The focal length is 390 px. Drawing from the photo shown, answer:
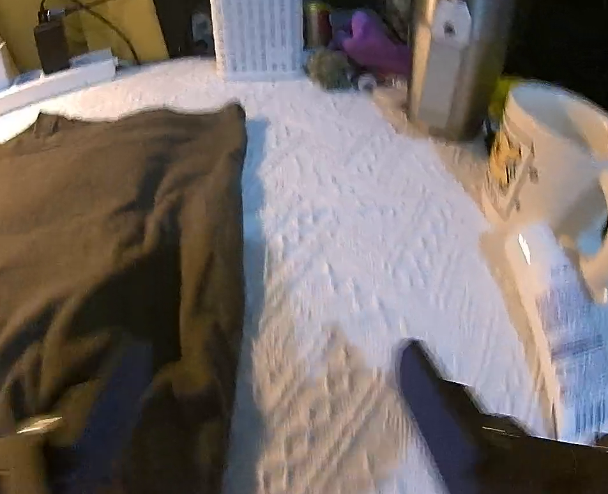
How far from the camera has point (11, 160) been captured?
0.909ft

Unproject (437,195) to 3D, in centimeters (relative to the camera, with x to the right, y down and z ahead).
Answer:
(9.3, -3.5, 26.1)

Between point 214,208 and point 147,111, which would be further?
point 147,111

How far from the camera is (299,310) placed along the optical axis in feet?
0.635

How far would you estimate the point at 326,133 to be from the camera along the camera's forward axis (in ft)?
1.033

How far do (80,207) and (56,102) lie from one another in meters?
0.254

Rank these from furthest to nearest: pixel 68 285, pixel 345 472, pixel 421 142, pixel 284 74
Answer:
pixel 284 74 → pixel 421 142 → pixel 68 285 → pixel 345 472

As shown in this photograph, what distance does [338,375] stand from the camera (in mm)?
169

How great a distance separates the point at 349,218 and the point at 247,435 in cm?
14.4

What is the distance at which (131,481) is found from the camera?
0.375ft

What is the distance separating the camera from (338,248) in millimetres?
224

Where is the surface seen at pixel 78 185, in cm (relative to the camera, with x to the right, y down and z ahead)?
(-16.0, -4.4, 24.6)

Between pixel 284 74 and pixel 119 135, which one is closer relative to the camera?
pixel 119 135

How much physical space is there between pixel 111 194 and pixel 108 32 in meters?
0.322

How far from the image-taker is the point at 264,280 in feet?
0.679

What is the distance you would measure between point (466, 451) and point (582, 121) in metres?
0.263

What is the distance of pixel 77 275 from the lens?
0.605 feet
